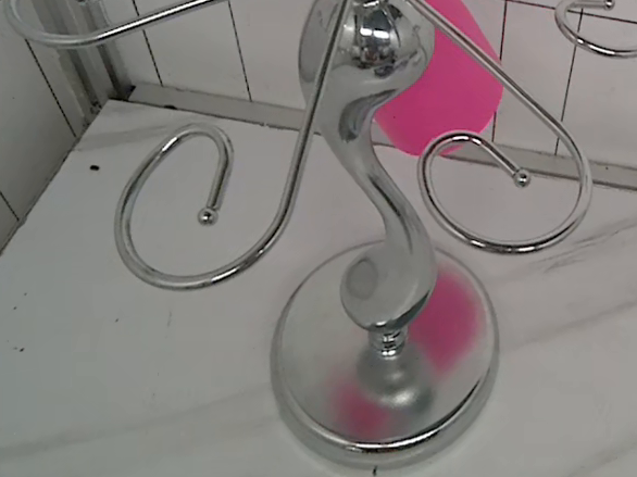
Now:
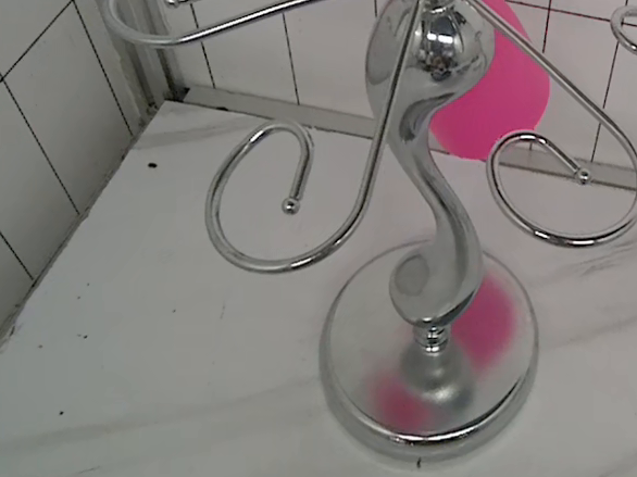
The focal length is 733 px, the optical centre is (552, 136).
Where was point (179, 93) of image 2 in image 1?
[124, 92]
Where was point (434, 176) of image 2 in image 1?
[379, 175]
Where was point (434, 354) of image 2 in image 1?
[391, 358]
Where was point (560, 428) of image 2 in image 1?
[521, 430]
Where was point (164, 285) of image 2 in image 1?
[108, 293]
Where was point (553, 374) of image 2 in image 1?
[515, 374]
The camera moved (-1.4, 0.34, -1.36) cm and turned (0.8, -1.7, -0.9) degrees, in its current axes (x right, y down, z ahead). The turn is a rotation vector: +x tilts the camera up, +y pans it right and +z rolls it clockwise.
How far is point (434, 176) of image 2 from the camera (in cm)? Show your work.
In image 1: (379, 175)
Lens distortion: small
Corrected for the turn = (379, 175) rotated by (-0.8, 1.7, 0.9) degrees = (401, 182)
Parallax in x = 401 − 434 = -33 px
Pixels from centre = 401 − 552 = -151 px
Depth = (focal length × move right − pixels from centre × move ahead) ÷ parallax = (733 × (-1.4) − (-151) × (-1.36)) ÷ (-33) = (-1026.2 − 205.36) ÷ (-33) = -1231.56 ÷ (-33) = 37.3 cm
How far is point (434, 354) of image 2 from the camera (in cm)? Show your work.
In image 1: (391, 358)
Lens distortion: small, but non-square pixels can throw off triangulation
Depth by eye ≈ 48.4 cm
